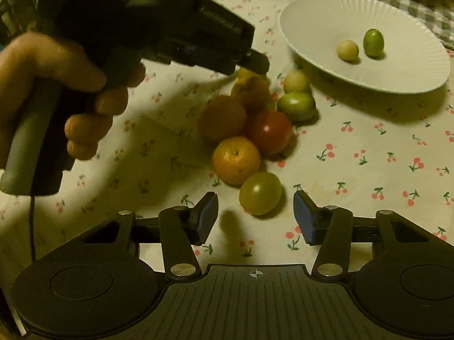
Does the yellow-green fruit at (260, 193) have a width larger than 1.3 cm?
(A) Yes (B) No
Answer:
(A) Yes
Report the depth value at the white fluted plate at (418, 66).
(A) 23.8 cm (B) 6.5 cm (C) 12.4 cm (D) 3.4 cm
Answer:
(A) 23.8 cm
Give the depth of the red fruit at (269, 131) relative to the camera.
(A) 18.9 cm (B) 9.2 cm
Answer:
(A) 18.9 cm
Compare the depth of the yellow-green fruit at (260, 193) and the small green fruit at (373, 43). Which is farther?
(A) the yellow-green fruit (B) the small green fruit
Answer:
(B) the small green fruit
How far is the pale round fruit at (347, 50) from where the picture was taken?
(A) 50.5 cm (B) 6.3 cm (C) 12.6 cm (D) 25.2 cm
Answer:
(D) 25.2 cm
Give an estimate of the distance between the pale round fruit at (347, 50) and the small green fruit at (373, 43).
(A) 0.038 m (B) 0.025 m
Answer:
(A) 0.038 m
